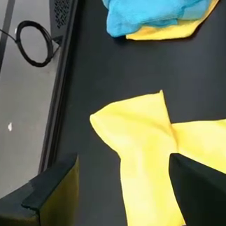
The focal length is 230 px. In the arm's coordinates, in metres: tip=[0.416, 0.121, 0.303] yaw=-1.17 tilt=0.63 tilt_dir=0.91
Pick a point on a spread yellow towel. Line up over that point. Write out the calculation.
Spread yellow towel: pixel (159, 161)
Going straight down, the gripper lands at: (170, 171)
Gap right in the image ≈ -0.013 m
Gap up in the image ≈ 0.015 m
Image right, in the arm's axes = (cos(yaw), sin(yaw)) = (cos(-1.17), sin(-1.17)) = (0.390, -0.921)
Image up, in the arm's axes = (-sin(yaw), cos(yaw)) = (0.921, 0.390)
Move = gap right * image right + gap up * image up = -0.013 * (0.390, -0.921) + 0.015 * (0.921, 0.390) = (0.009, 0.018) m
Goal = tip + move = (0.416, 0.121) + (0.009, 0.018) = (0.425, 0.139) m
Length of the move = sqrt(0.009^2 + 0.018^2) = 0.02012 m
Already lined up (within 0.02 m)? 0.02012 >= 0.02, so no
